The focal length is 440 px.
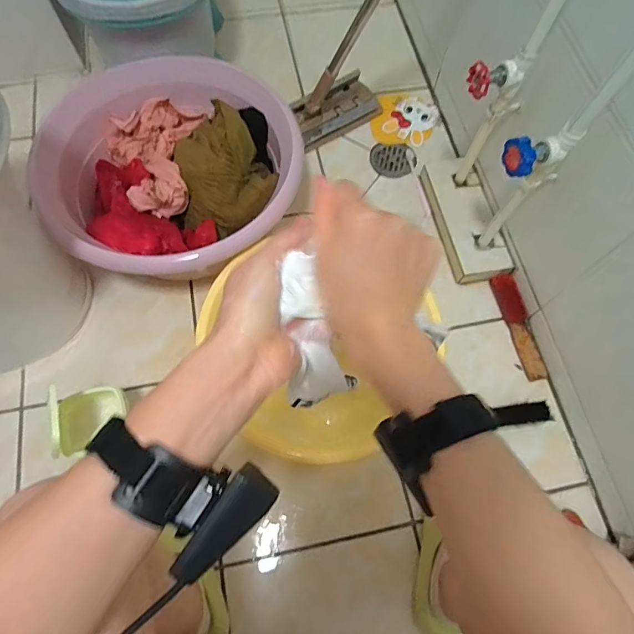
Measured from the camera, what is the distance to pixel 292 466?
742mm

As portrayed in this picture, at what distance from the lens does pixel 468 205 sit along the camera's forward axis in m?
0.916

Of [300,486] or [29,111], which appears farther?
[29,111]

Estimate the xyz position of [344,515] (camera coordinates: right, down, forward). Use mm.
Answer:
(47, 334, 744)

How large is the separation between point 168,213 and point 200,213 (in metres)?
0.055

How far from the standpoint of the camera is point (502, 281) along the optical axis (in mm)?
877

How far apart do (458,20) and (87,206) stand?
0.835 m

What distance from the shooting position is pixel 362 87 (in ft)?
3.447

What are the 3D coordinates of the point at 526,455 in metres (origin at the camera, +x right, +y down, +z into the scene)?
(0.360, 0.239, 0.762)

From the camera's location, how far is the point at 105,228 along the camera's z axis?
79.9 centimetres

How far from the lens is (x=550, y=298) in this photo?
0.775m

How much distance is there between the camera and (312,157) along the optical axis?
1.013 metres

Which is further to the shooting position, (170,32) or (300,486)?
(170,32)

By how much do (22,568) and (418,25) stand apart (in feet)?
4.186

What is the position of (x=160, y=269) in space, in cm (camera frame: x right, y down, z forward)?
(-25.4, -7.8, 72.3)

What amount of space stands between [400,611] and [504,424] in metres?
0.345

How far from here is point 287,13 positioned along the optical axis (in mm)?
1215

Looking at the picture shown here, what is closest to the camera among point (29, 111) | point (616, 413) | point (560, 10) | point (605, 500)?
point (560, 10)

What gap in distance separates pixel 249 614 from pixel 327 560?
0.461 feet

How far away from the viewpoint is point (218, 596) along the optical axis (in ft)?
2.142

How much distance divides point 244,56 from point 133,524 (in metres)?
1.183

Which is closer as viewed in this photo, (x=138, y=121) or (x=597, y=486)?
(x=597, y=486)

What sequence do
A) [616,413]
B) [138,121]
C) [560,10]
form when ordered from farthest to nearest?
[138,121], [616,413], [560,10]
